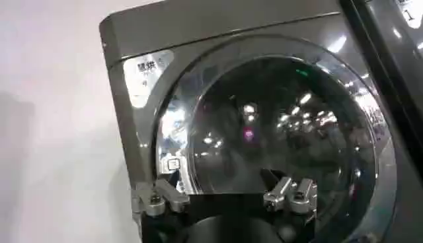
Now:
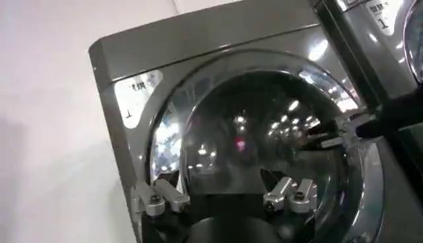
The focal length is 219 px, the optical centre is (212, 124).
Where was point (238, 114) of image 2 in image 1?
[247, 103]
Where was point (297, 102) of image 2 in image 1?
[310, 93]
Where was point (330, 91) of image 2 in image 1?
[347, 85]
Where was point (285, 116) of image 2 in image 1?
[297, 108]
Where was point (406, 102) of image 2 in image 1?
out of view
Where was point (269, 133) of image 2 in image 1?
[279, 125]
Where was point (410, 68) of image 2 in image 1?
out of view
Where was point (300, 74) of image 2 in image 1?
[317, 64]
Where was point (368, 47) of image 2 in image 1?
[391, 39]
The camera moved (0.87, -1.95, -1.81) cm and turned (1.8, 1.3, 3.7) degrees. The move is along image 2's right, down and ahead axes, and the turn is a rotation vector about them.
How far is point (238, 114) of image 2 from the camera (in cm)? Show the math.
Same point in image 1: (247, 103)
Lens distortion: small
Without the rotation = (247, 103) rotated by (-1.8, -1.3, -3.7) degrees = (241, 108)
Parallax in y = 108 - 114 = -6 px, too small to triangulate
Depth ≈ 55.1 cm
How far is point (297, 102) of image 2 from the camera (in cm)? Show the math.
Same point in image 1: (310, 93)
Lens distortion: small
Without the rotation = (310, 93) rotated by (-1.8, -1.3, -3.7) degrees = (302, 94)
Parallax in y = 94 - 102 = -8 px, too small to triangulate
Depth ≈ 56.6 cm
